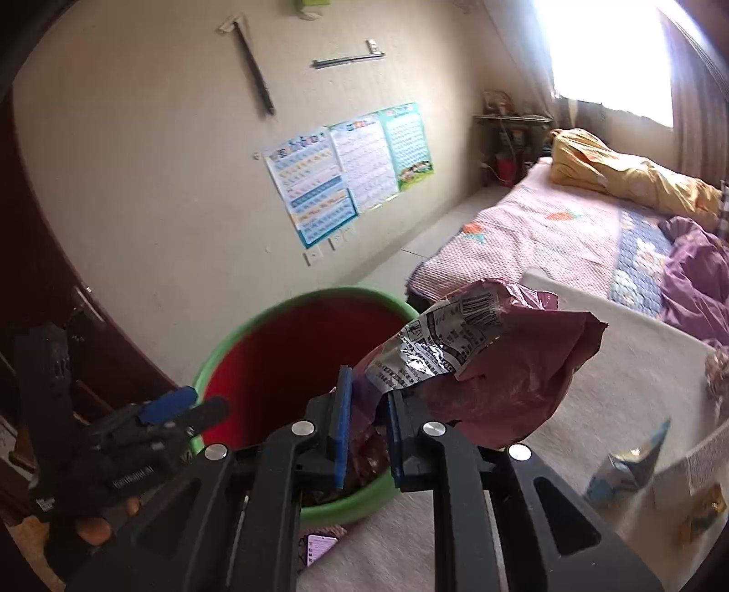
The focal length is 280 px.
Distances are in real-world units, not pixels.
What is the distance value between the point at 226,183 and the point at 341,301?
1.12 meters

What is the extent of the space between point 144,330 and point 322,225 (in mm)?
1092

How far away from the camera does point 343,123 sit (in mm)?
1303

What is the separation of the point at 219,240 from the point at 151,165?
49.8 centimetres

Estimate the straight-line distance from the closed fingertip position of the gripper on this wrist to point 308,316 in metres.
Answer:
0.20

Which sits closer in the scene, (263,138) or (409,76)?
(263,138)

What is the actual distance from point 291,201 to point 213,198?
408 millimetres

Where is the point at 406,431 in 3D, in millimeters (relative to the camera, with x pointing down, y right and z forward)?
(37, 12, 77)

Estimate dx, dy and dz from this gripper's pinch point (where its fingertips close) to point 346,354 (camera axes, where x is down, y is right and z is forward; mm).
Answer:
(20, -23, 198)

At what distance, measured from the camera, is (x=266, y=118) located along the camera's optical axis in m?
1.04

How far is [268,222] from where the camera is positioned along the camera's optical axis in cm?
128.2

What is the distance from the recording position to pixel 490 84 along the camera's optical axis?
73.03 inches

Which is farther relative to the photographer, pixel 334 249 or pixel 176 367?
pixel 334 249

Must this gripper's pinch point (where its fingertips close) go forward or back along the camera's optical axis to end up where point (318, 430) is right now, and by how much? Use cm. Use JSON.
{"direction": "back", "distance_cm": 5.2}

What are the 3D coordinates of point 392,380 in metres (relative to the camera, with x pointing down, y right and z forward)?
(0.027, 0.010, 0.099)

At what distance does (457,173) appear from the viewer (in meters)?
2.08

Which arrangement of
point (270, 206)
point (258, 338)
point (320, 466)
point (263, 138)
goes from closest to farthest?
point (320, 466) < point (258, 338) < point (263, 138) < point (270, 206)

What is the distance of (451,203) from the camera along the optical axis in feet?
7.09

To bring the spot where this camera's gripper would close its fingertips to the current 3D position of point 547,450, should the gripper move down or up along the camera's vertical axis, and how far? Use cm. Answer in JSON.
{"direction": "down", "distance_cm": 8.2}

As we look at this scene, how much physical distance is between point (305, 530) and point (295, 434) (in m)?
0.15

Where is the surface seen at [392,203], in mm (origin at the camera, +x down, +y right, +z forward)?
(-679, 179, 1757)

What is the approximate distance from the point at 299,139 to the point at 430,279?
985 mm

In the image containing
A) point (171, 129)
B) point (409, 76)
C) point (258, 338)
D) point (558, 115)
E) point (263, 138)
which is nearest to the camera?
point (258, 338)

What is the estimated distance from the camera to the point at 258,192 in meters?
1.19

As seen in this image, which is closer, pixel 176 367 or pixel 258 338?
pixel 258 338

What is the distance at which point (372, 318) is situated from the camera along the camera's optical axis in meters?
0.28

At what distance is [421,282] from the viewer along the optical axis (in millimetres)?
866
